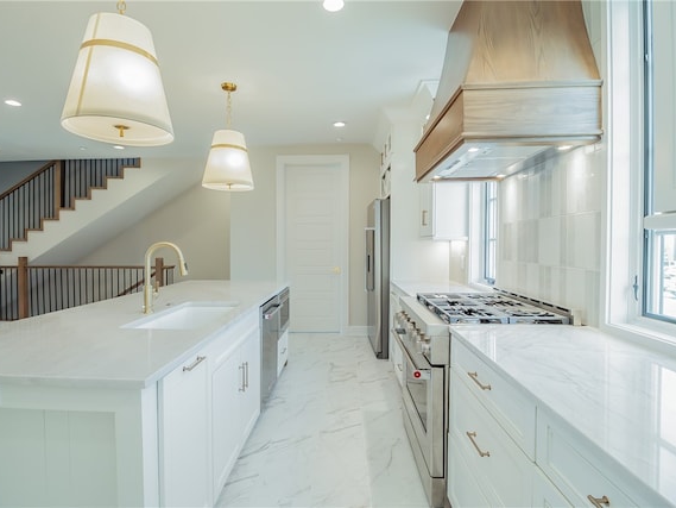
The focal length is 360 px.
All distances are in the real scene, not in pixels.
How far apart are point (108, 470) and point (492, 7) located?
2.42 metres

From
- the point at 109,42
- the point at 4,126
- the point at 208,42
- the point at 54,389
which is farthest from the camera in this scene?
the point at 4,126

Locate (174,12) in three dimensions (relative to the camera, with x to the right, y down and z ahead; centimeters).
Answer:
(-99, -145, 212)

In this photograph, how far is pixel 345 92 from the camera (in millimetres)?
3283

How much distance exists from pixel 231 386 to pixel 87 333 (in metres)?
0.74

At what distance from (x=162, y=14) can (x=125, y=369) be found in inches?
83.7

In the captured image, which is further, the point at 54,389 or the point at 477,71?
the point at 477,71

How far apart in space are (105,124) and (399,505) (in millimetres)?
2293

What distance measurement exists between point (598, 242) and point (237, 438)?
2065 millimetres

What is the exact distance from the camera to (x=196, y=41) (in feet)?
7.94

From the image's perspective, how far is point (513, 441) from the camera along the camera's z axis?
1103mm

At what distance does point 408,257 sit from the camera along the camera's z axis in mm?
3995

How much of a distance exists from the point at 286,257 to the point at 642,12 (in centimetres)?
430

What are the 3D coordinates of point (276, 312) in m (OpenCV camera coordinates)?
(-0.52, 0.48, 2.95)

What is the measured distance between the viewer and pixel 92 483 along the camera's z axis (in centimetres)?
122

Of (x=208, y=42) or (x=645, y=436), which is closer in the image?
(x=645, y=436)

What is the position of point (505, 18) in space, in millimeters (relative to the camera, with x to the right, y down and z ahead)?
(735, -1036, 1599)

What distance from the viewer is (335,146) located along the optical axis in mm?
5064

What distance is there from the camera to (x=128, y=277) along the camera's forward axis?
6799 millimetres

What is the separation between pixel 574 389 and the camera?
3.19ft

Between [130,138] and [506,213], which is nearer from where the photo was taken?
[130,138]

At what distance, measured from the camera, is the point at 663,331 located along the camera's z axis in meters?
1.34

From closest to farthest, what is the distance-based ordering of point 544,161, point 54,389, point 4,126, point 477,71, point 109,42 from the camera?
point 54,389 → point 109,42 → point 477,71 → point 544,161 → point 4,126
